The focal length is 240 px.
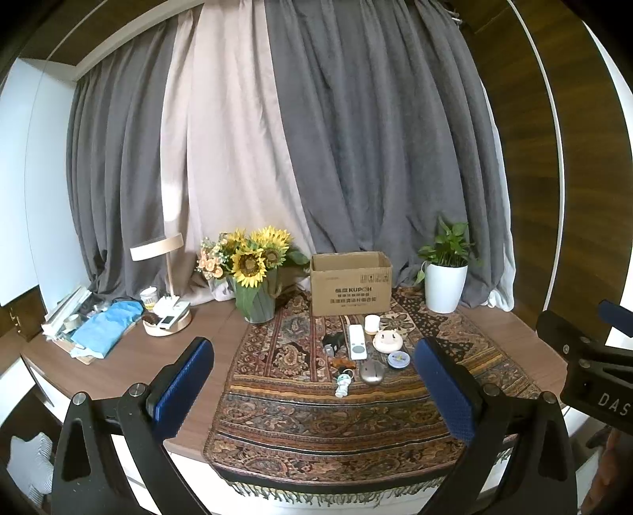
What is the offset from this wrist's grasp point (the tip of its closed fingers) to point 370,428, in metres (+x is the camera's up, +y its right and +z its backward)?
(-0.231, 0.095, -0.205)

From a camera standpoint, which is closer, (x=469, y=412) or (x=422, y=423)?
(x=469, y=412)

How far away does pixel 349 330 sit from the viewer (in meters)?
0.616

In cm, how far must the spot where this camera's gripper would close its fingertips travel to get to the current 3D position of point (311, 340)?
49.8

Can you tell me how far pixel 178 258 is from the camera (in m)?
0.801

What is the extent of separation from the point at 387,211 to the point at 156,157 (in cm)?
81.5

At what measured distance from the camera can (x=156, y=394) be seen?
6.2 cm

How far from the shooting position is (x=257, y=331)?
657 millimetres

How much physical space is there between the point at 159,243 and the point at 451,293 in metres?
0.840

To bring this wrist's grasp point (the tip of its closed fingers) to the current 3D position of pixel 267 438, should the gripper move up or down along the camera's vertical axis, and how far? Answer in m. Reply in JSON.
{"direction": "down", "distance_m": 0.245}

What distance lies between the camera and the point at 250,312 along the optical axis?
678 millimetres

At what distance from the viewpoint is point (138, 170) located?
661mm

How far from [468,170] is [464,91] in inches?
10.25

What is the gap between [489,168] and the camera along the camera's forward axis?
531mm

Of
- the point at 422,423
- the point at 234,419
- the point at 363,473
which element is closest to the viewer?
the point at 363,473

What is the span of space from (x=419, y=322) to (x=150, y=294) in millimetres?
889

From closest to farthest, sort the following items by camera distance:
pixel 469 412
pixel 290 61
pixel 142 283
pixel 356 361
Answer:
1. pixel 469 412
2. pixel 356 361
3. pixel 290 61
4. pixel 142 283

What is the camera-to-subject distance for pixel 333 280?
0.668 m

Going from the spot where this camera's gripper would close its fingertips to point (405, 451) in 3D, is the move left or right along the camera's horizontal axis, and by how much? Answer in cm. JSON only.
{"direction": "right", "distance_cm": 14.2}

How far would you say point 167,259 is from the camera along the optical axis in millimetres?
737

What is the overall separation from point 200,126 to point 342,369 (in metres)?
0.805

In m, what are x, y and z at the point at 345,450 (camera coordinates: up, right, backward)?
(-0.282, 0.049, -0.300)

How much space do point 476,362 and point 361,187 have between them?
58.2 cm

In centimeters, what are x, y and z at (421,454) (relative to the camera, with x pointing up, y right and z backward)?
(-28.6, 16.6, -26.6)

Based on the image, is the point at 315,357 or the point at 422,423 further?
the point at 315,357

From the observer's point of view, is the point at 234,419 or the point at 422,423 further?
the point at 234,419

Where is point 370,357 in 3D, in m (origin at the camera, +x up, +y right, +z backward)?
(-0.203, 0.131, -0.520)
